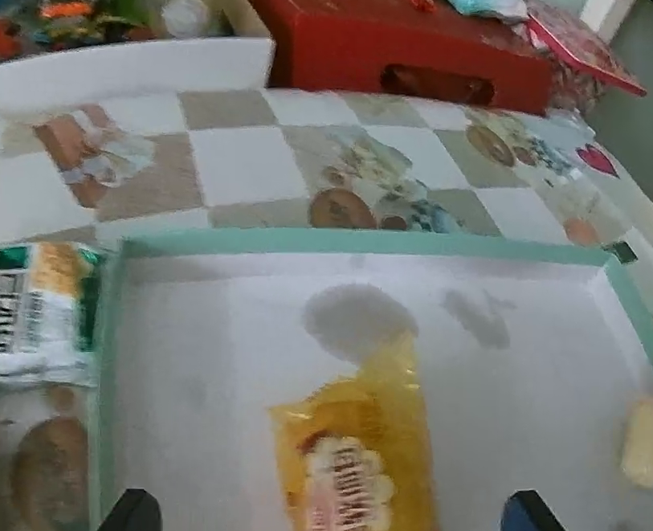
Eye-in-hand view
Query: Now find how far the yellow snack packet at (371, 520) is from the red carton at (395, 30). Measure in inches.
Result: Best guess: 17.5 in.
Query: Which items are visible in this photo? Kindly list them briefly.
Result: Tray, yellow packet, green and white packet, pale yellow item, red box, white container, patterned table covering, gripper tips
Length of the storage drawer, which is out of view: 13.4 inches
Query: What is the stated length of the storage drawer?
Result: 13.4 inches
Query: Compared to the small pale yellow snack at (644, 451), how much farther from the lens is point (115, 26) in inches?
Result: Around 9.8 in, I think.
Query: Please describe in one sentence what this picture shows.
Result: A shallow tray with a pale green rim and a white interior holds a yellow packet and sits on a table with a checked, patterned covering, with other packets and a red box nearby.
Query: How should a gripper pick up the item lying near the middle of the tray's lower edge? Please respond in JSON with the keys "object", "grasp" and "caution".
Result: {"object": "yellow packet", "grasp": "close the jaws gently across the sides of the packet and lift straight up", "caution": "avoid squeezing hard, as the wrapper and its contents may be damaged"}
